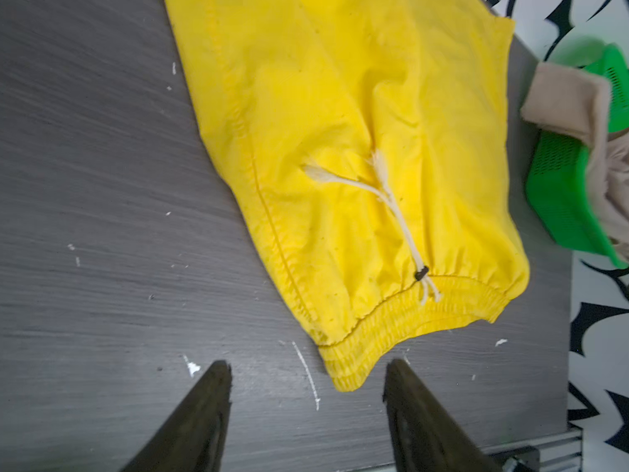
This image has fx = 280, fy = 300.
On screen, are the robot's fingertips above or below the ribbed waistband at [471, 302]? below
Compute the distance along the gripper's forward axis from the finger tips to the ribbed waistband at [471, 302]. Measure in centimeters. 23.7
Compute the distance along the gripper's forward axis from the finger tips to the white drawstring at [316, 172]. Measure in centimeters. 21.4
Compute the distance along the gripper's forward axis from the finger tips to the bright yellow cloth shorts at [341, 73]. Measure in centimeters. 28.6
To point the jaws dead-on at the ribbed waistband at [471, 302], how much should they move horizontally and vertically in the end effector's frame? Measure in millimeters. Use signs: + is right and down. 238, 187
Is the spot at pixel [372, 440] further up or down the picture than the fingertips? down
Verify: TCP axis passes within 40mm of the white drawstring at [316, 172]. yes
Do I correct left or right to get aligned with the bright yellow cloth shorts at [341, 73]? right
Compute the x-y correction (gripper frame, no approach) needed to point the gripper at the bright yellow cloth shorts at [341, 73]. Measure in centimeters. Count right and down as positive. 4.5, -8.3
